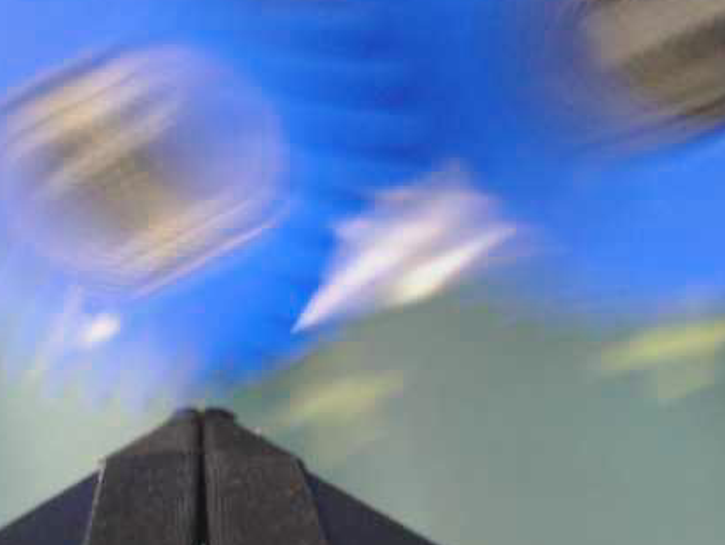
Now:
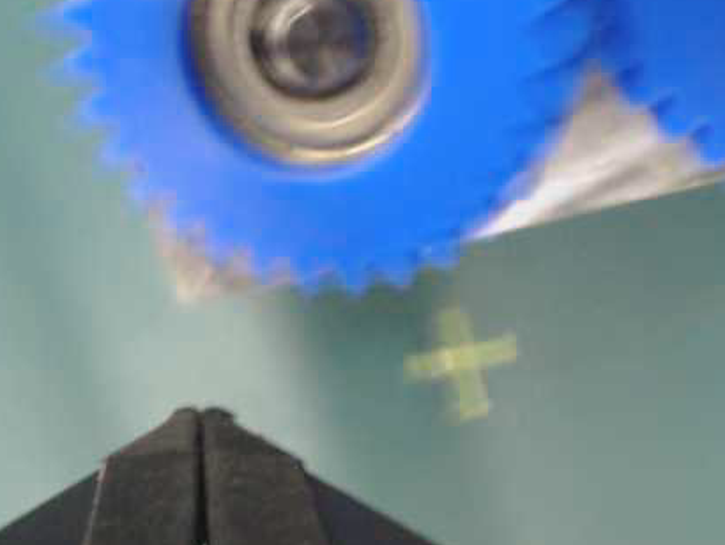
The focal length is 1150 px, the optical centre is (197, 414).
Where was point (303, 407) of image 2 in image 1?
hidden
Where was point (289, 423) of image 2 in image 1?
hidden
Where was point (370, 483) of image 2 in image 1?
hidden
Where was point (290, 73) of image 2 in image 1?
moved
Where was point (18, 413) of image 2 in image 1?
out of view
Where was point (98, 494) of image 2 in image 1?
on the gripper
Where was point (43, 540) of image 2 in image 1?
on the gripper
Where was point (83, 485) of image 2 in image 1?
on the gripper
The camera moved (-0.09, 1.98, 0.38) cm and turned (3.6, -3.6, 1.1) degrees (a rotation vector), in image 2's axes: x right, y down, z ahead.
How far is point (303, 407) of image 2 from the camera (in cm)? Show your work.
In image 1: hidden, so can't triangulate
Depth ≈ 25.1 cm
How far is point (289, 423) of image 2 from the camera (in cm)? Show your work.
In image 1: hidden, so can't triangulate
Depth ≈ 25.4 cm
